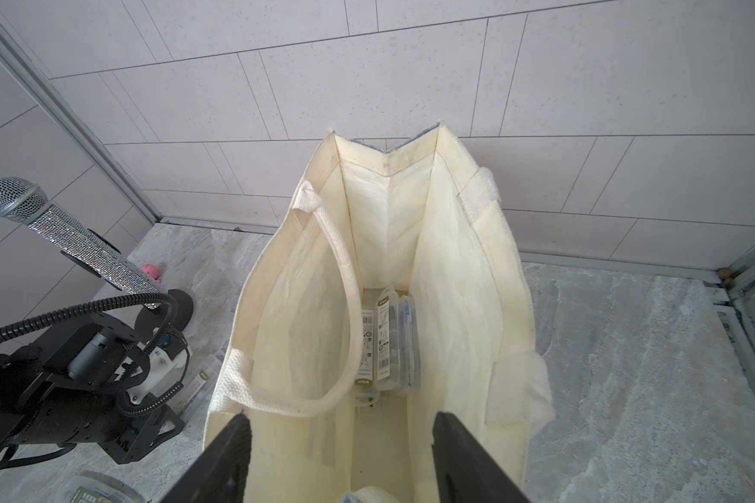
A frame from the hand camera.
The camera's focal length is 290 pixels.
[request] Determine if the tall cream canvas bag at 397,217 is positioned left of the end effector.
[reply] no
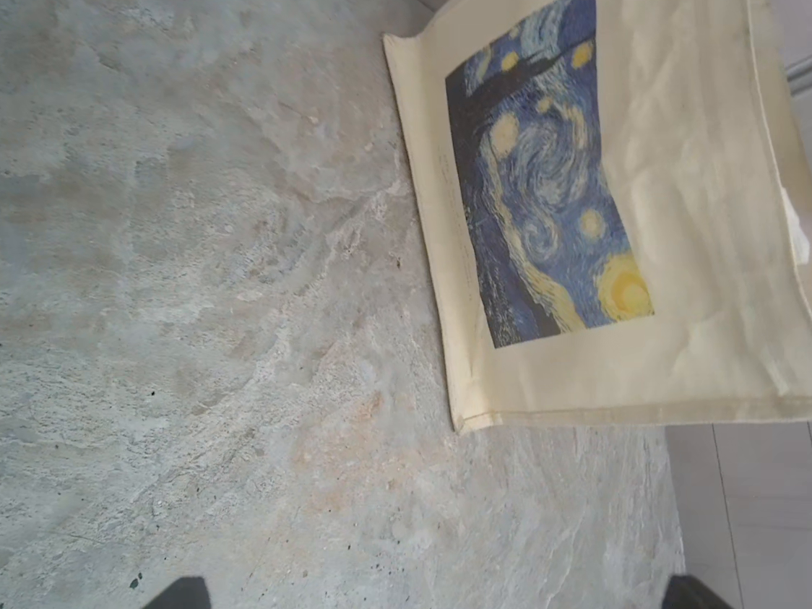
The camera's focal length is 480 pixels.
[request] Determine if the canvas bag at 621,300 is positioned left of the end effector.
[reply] no
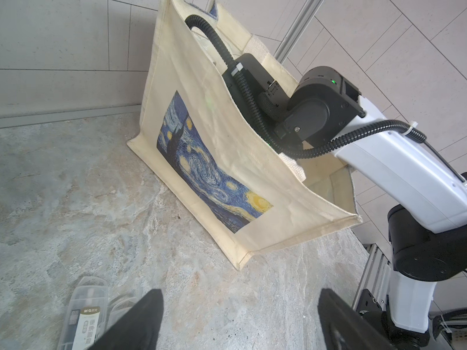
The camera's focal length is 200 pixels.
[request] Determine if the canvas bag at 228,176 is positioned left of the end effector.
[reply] yes
